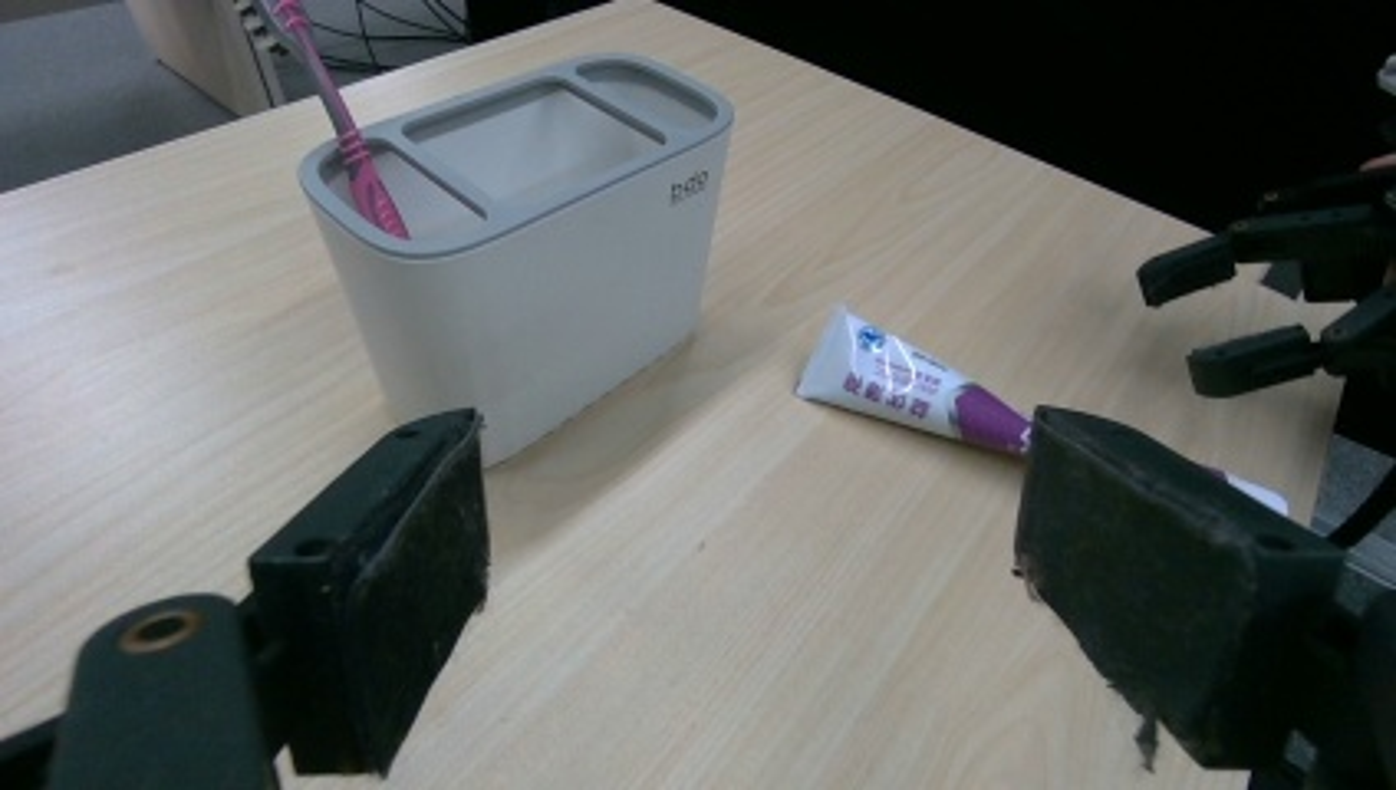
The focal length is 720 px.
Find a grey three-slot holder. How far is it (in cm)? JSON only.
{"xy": [531, 268], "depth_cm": 23.2}
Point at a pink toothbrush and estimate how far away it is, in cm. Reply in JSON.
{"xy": [373, 192], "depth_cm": 23.6}
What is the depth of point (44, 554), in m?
0.246
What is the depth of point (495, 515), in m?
0.276
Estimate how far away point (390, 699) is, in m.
0.071
